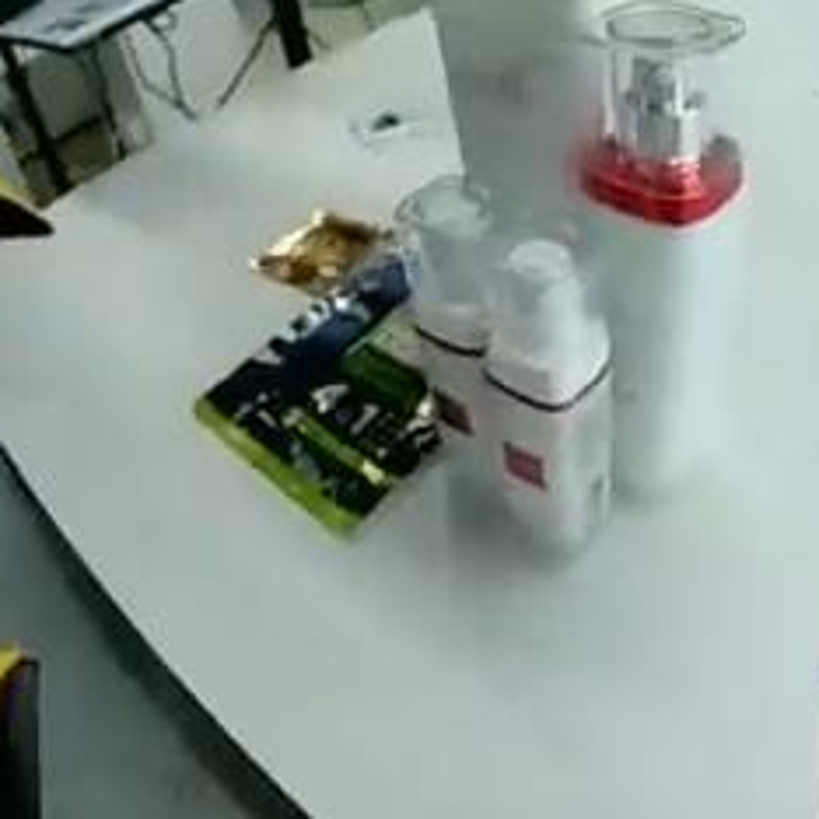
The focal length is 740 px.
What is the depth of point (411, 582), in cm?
24.7
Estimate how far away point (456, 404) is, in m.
0.23
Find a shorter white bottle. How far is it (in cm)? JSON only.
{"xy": [547, 334], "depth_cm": 18.1}
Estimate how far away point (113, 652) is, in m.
0.26
